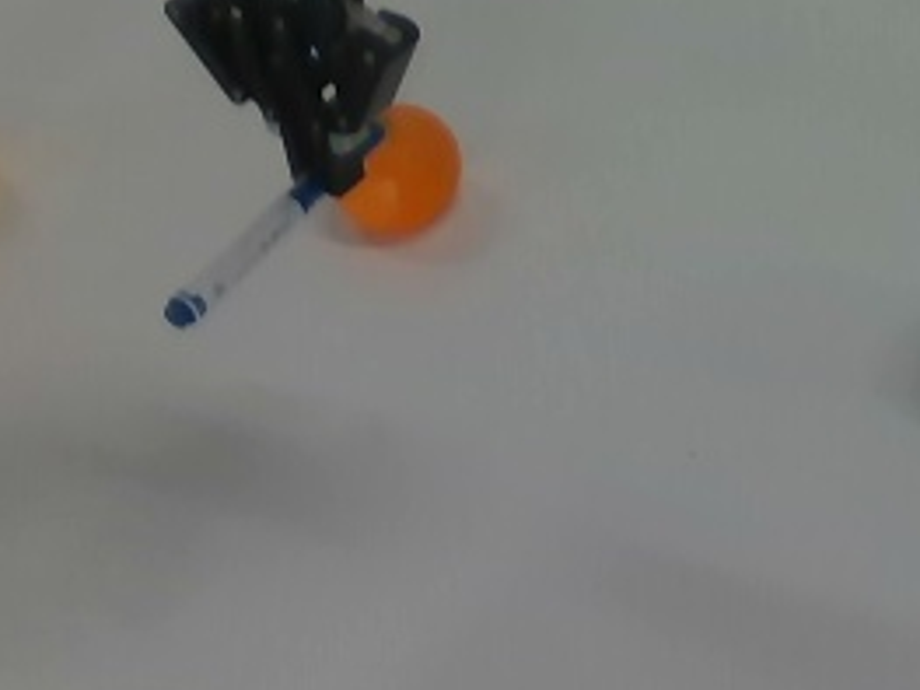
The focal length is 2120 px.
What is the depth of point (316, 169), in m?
0.999
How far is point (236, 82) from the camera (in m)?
0.977
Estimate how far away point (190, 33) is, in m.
0.975
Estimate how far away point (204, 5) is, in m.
0.972
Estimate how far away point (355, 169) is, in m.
0.976
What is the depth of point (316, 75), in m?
0.953
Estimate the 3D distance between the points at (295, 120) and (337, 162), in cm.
2.8
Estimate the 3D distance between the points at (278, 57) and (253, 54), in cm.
1.1
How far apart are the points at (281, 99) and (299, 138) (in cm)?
2.3
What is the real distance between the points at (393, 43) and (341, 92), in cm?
6.6
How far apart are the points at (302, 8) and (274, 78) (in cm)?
5.4
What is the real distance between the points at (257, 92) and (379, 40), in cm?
8.7
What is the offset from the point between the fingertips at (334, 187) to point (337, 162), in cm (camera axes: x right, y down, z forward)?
0.5, -1.3, -2.3
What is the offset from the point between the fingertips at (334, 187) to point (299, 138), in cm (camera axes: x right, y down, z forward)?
-1.4, -2.4, -1.4
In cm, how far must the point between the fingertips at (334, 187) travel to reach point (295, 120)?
3.9
